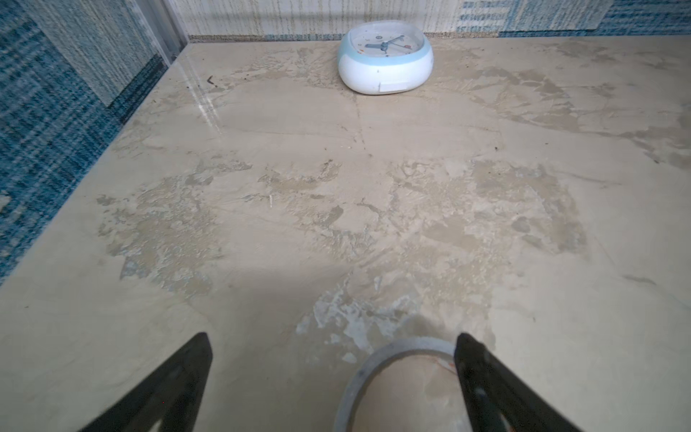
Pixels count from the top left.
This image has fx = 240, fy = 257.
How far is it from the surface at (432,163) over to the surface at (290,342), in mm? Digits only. 177
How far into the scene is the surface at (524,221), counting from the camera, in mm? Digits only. 182
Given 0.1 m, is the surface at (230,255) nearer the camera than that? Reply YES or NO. NO
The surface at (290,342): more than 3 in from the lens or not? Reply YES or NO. YES
